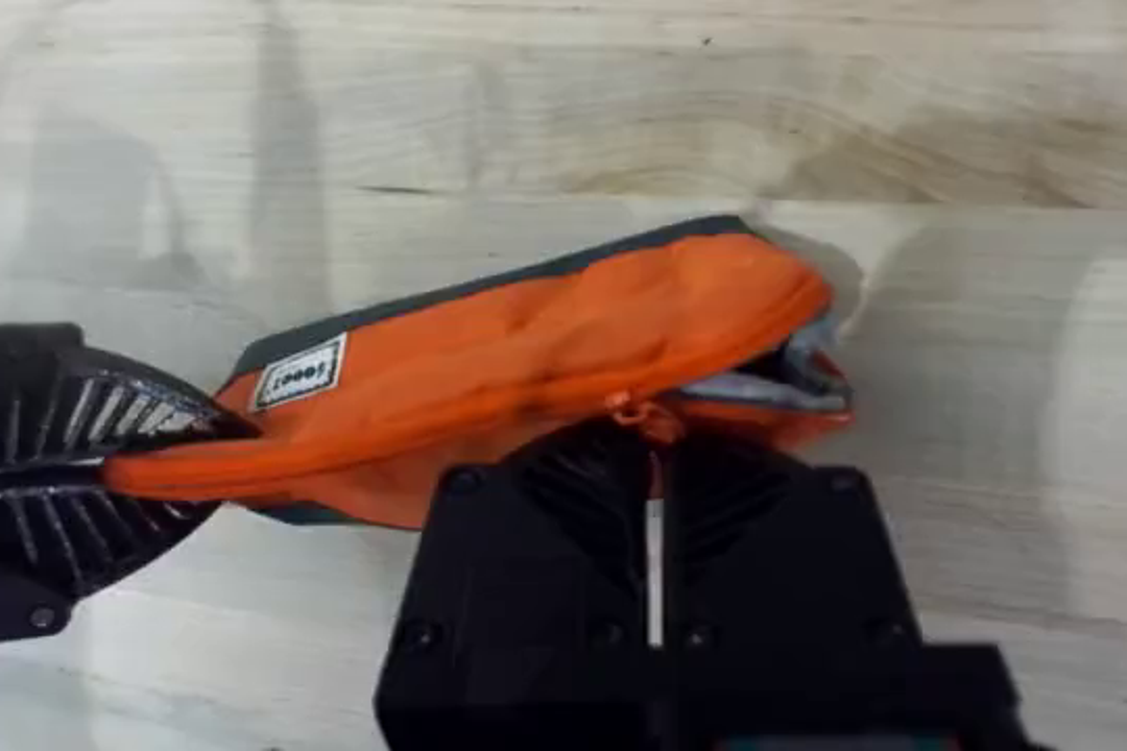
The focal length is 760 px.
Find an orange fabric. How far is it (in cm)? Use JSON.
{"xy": [516, 361], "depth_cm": 20.0}
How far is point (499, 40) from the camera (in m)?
0.27
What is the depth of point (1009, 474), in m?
0.25
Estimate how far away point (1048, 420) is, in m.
0.25
